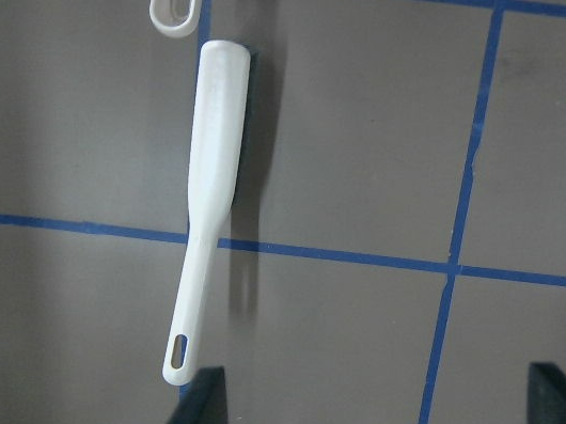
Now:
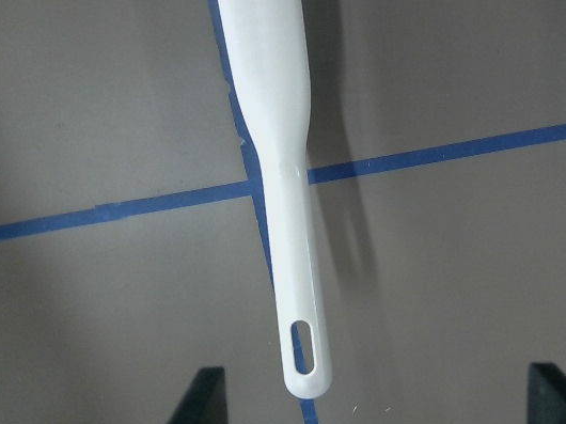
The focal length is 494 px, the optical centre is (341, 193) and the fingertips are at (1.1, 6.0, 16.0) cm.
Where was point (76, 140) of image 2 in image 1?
[84, 177]
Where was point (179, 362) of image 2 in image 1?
[104, 342]
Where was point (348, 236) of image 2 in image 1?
[243, 289]
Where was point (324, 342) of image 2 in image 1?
[193, 353]
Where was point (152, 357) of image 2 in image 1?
[87, 332]
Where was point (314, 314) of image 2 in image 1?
[192, 334]
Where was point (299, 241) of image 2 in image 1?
[197, 286]
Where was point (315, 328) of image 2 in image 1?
[190, 343]
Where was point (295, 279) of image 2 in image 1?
[187, 309]
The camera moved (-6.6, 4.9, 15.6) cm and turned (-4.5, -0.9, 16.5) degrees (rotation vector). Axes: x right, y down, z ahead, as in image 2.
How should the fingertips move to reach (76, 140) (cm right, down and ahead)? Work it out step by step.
Same point in image 1: (84, 177)
Lens distortion: small
Corrected for the turn = (84, 177) rotated by (4.5, 0.9, -16.5) degrees = (94, 211)
Parallax in y = 211 − 140 = 71 px
Pixels from centre = 211 − 193 = 18 px
Depth = (focal length × move down − pixels from centre × move ahead) ÷ parallax = (494 × 4.9 − 18 × 15.6) ÷ 71 = (2420.6 − 280.8) ÷ 71 = 2139.8 ÷ 71 = 30.1 cm
Right of the camera = (x − centre x) × depth ÷ focal length = (76 − 341) × 30.1 ÷ 494 = -16.1 cm
Down from the camera = (y − centre y) × depth ÷ focal length = (140 − 193) × 30.1 ÷ 494 = -3.2 cm
Offset = (right, down, depth) − fingertips = (-16.1, -3.2, 30.1) − (1.1, 6.0, 16.0) = (-17.2, -9.2, 14.1) cm
If I closed now, would that point be between the fingertips? no
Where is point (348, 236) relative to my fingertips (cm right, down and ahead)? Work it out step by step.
Same point in image 1: (243, 289)
Lens distortion: small
Corrected for the turn = (243, 289) rotated by (4.5, 0.9, -16.5) degrees = (278, 272)
Parallax in x = 278 − 348 = -70 px
Pixels from centre = 278 − 341 = -63 px
Depth = (focal length × move right − pixels from centre × move ahead) ÷ parallax = (494 × (-6.6) − (-63) × 15.6) ÷ (-70) = (-3260.4 − (-982.8)) ÷ (-70) = -2277.6 ÷ (-70) = 32.5 cm
Right of the camera = (x − centre x) × depth ÷ focal length = (348 − 341) × 32.5 ÷ 494 = 0.5 cm
Down from the camera = (y − centre y) × depth ÷ focal length = (236 − 193) × 32.5 ÷ 494 = 2.8 cm
Offset = (right, down, depth) − fingertips = (0.5, 2.8, 32.5) − (1.1, 6.0, 16.0) = (-0.6, -3.2, 16.5) cm
If I closed now, would that point be between the fingertips? no
